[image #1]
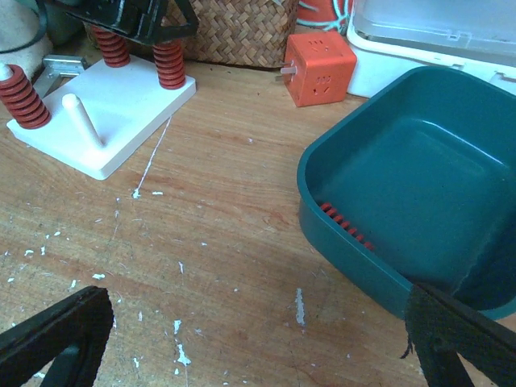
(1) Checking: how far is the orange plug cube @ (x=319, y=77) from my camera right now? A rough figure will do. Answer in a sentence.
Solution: Its depth is about 34 centimeters.
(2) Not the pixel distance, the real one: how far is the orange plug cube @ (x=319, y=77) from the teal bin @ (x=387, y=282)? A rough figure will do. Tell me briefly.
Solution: Approximately 23 centimeters.
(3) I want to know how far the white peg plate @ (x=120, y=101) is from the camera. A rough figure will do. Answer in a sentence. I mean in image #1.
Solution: The camera is 33 centimeters from the white peg plate @ (x=120, y=101).
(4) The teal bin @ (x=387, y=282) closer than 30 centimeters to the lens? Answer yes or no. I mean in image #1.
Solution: yes
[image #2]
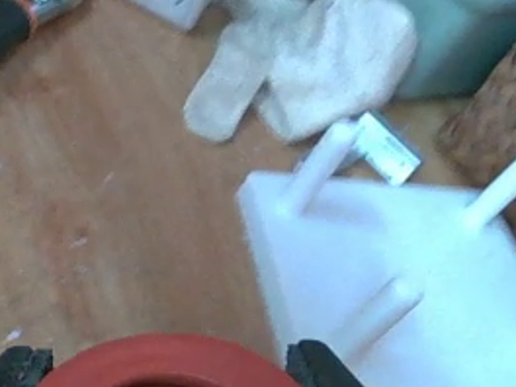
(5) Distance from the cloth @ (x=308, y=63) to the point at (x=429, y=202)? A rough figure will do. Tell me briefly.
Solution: About 10 centimeters, straight-line.
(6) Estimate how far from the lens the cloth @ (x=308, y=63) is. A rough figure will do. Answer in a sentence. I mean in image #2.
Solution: It's roughly 44 centimeters from the lens.
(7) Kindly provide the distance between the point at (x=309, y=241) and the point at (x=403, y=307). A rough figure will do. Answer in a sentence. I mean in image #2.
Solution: I'd say 8 centimeters.
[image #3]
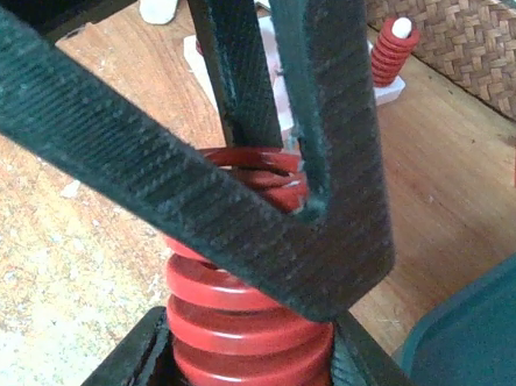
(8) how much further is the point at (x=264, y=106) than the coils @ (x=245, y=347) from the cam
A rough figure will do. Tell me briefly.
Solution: 2 centimeters.
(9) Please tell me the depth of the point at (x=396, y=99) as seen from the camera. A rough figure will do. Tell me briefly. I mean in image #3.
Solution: 40 centimeters or so.
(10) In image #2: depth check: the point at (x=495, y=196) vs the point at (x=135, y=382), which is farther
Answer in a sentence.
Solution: That would be the point at (x=495, y=196).
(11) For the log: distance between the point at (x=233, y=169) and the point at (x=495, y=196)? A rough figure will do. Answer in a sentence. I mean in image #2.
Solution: It comes to 14 centimeters.
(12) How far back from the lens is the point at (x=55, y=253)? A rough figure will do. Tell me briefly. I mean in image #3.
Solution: 29 centimeters.
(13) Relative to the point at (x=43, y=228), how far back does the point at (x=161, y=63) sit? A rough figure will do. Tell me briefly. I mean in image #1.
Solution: 7 centimeters more distance.
